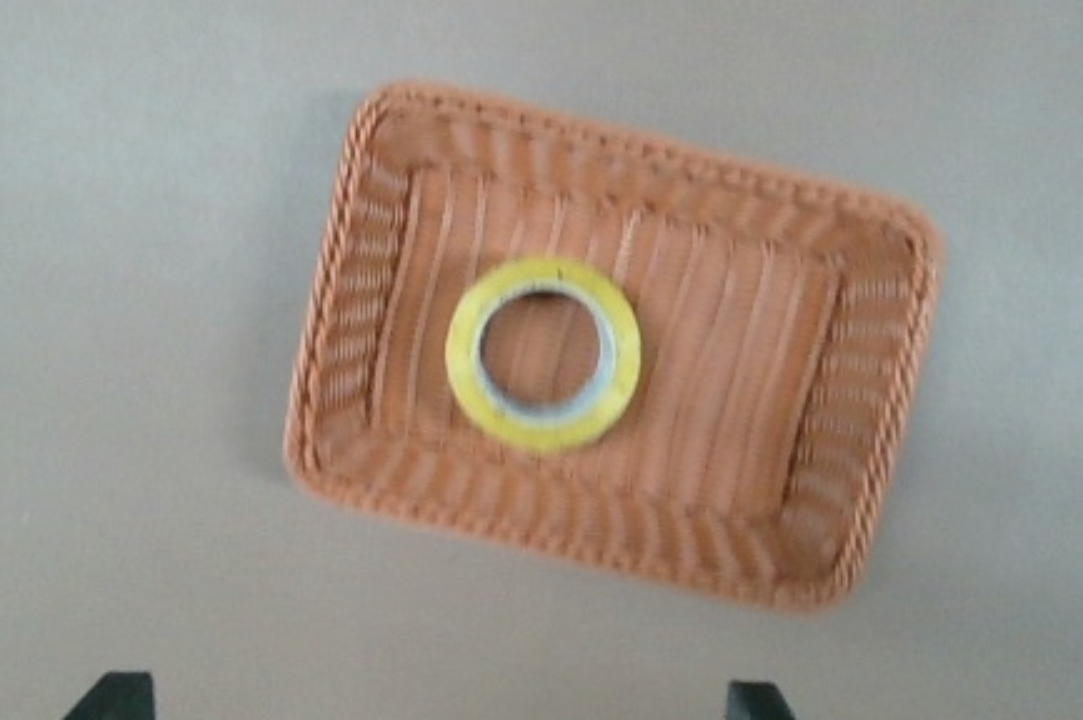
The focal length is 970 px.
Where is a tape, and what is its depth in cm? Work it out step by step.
Location: (576, 421)
Opposite edges: (446, 355), (639, 355)
Size in pixels = 639 - 446 = 193 px
Real size ≈ 11.8 cm
Depth = focal length * real size / size in pixels = 970 * 11.8 / 193 = 59.3 cm
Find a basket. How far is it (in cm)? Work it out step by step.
Location: (781, 288)
Opposite edges: (315, 275), (903, 419)
Size in pixels = sqrt((903 - 315)^2 + (419 - 275)^2) = 605 px
Real size ≈ 34.4 cm
Depth = focal length * real size / size in pixels = 970 * 34.4 / 605 = 55.2 cm
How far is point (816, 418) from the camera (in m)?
0.61
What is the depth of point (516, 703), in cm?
63.7
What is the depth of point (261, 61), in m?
0.60
